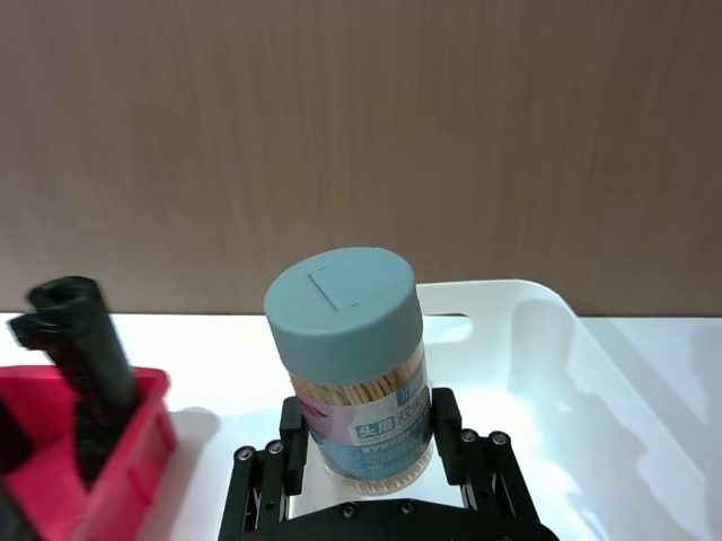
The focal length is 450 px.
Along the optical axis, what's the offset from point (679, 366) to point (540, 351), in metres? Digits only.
-0.070
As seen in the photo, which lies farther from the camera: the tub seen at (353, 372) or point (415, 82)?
point (415, 82)
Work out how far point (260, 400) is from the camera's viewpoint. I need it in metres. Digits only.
0.412
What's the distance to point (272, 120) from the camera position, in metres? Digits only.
0.401
